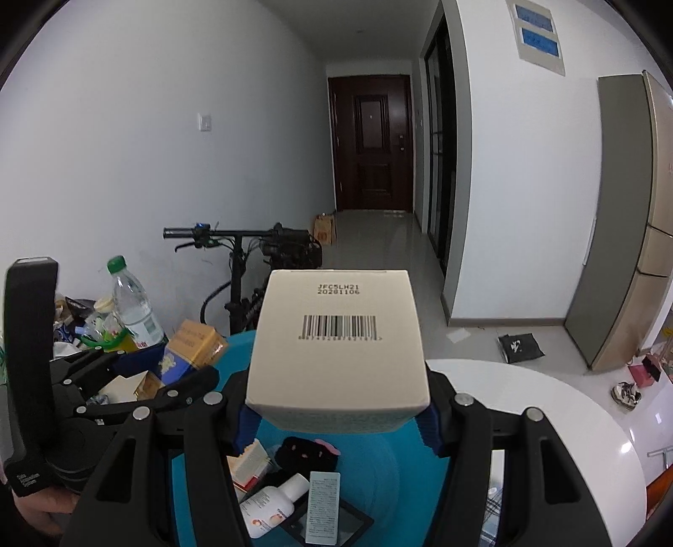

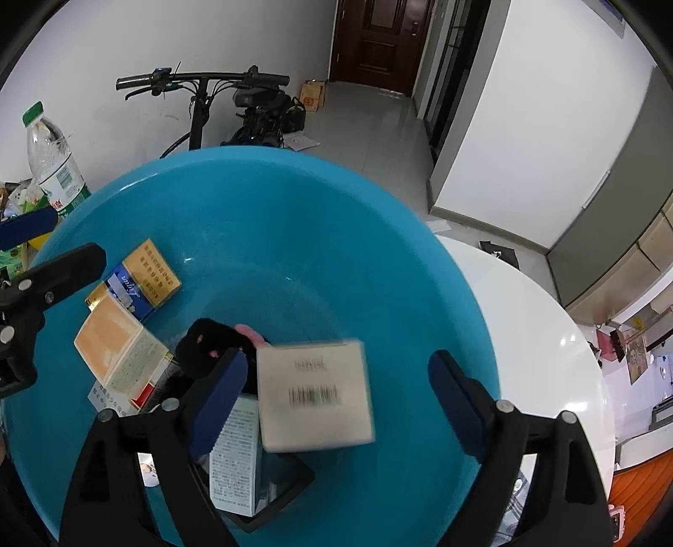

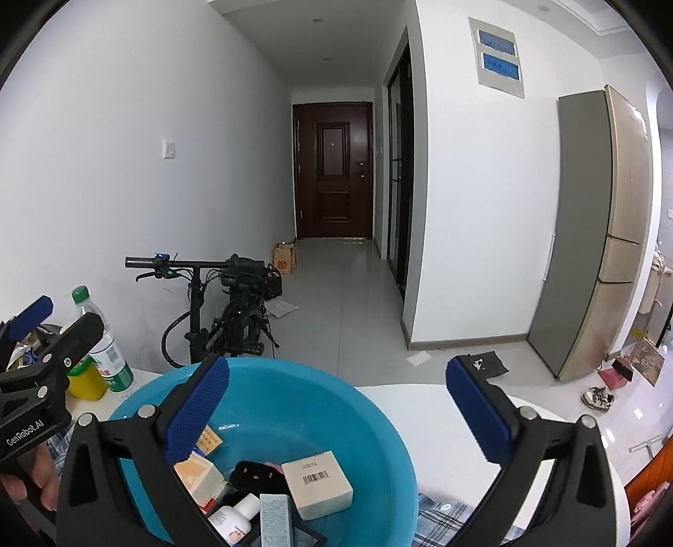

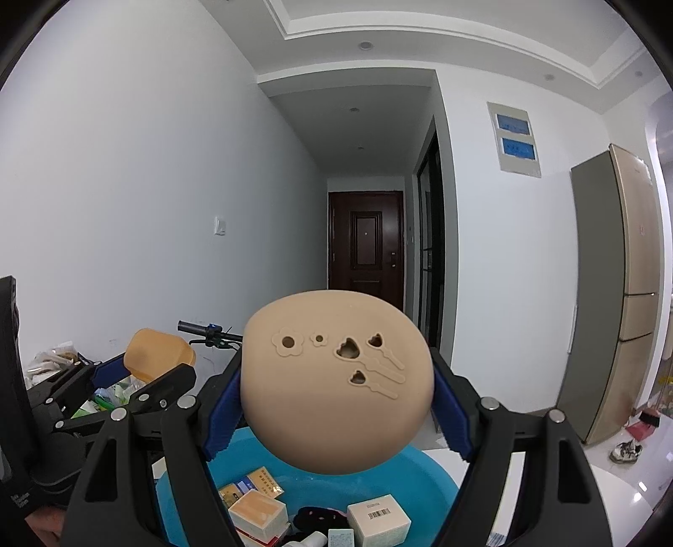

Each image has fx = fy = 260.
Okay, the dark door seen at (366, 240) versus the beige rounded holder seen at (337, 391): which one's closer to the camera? the beige rounded holder
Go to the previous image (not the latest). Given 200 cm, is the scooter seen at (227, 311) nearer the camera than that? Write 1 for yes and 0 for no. 1
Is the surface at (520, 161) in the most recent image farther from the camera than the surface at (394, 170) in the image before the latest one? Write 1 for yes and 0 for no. 0
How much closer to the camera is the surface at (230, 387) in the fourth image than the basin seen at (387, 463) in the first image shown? 15.0 cm
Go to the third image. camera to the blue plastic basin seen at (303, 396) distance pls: ~30.3 cm
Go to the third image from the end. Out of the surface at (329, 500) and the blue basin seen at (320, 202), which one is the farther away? the blue basin seen at (320, 202)
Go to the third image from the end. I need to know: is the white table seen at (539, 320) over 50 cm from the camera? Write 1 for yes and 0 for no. 0
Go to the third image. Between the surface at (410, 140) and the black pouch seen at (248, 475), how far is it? ~232.6 cm
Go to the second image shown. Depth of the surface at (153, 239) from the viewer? ~20.3 cm
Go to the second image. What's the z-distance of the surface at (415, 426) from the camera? ~11.7 cm
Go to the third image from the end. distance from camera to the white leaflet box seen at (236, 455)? ~11.5 cm
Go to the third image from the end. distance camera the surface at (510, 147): ~94.9 cm
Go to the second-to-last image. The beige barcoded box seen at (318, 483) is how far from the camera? ~19.9 cm
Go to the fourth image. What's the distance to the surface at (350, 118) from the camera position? ~215.2 cm
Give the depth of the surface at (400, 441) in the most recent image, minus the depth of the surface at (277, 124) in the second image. -104.4 cm
